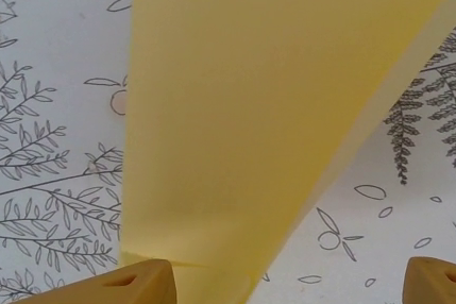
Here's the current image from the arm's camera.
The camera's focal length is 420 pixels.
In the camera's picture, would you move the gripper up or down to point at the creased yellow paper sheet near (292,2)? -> Nudge it up.
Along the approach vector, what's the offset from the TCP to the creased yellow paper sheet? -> The creased yellow paper sheet is 5.6 cm ahead.
